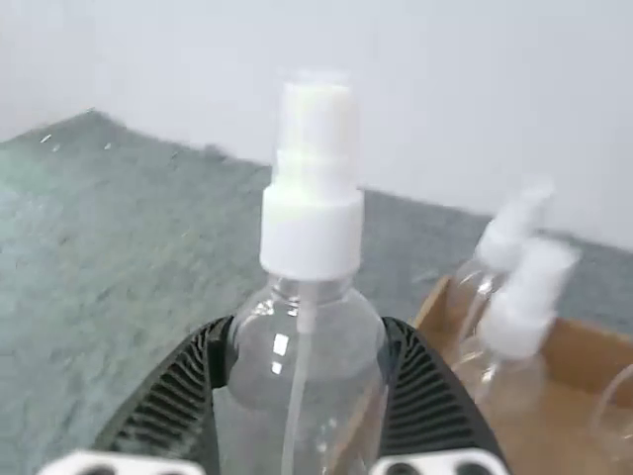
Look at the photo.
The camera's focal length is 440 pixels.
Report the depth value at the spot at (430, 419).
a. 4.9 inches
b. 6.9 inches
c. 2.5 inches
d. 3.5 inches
d
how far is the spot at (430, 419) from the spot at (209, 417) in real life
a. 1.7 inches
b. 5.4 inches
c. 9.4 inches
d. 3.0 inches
a
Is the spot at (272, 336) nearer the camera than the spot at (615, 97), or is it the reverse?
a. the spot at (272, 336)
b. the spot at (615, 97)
a
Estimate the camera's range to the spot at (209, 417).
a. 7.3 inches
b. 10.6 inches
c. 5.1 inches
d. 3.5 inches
d
